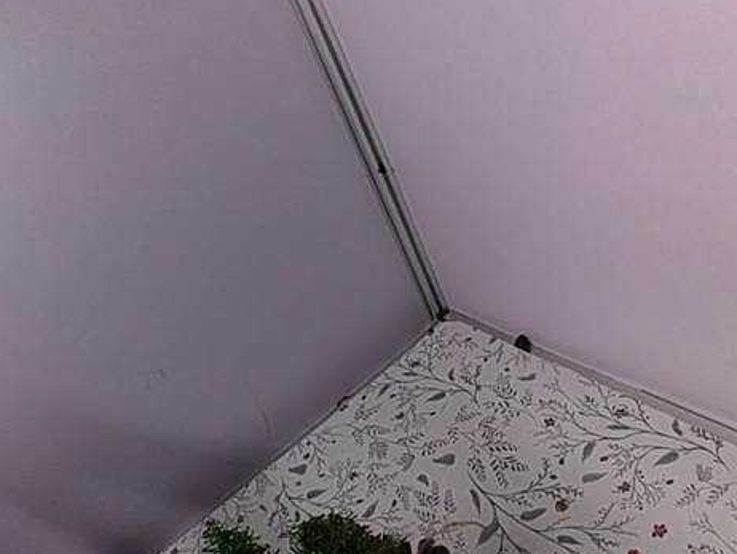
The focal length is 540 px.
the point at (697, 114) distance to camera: 0.375 metres
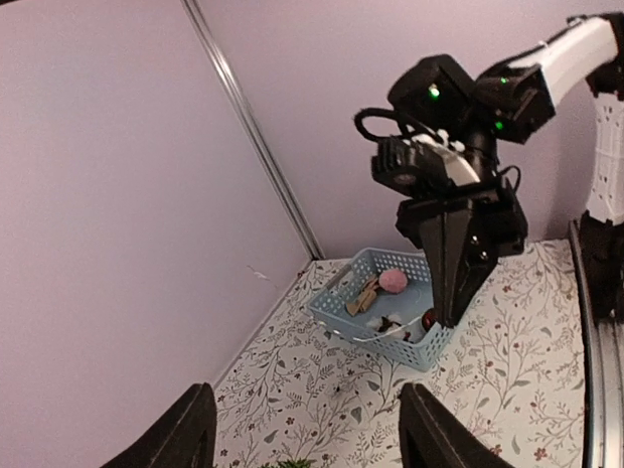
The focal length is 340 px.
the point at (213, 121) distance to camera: 0.818 metres
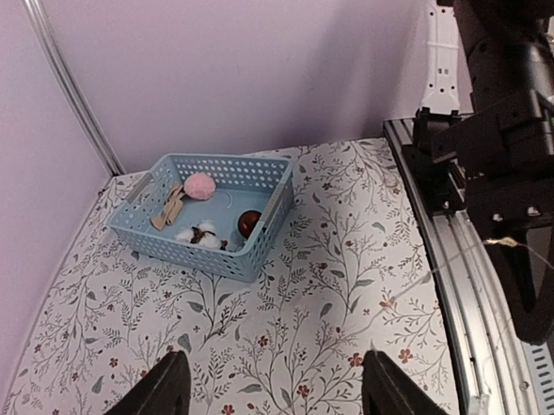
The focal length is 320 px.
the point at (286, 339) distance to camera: 0.397 metres
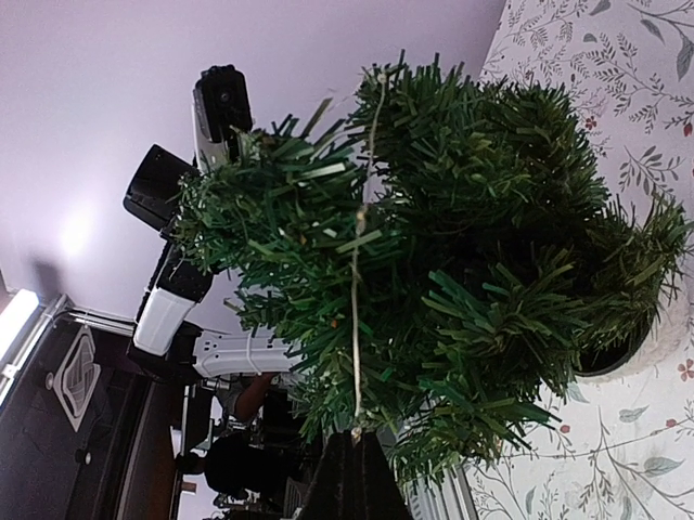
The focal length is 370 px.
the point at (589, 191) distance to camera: 0.119 metres
